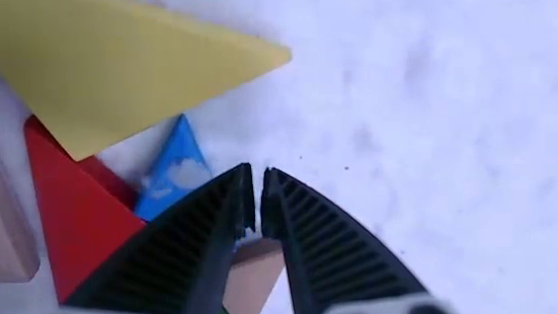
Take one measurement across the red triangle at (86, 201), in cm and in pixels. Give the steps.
Physical size ≈ 2.8 cm
Opposite edges: (40, 211), (133, 191)
Apparent size = √((133 - 40)² + (211 - 191)²) = 95 px
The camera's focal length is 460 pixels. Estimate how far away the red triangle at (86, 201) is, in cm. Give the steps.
Depth = focal length × physical size / apparent size = 460 × 2.8 / 95 = 13.6 cm
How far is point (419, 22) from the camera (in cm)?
11.8
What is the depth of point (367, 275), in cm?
9.0
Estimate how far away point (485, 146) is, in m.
0.13
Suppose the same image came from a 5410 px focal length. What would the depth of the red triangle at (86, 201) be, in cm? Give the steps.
Depth = focal length × physical size / apparent size = 5410 × 2.8 / 95 = 159.5 cm
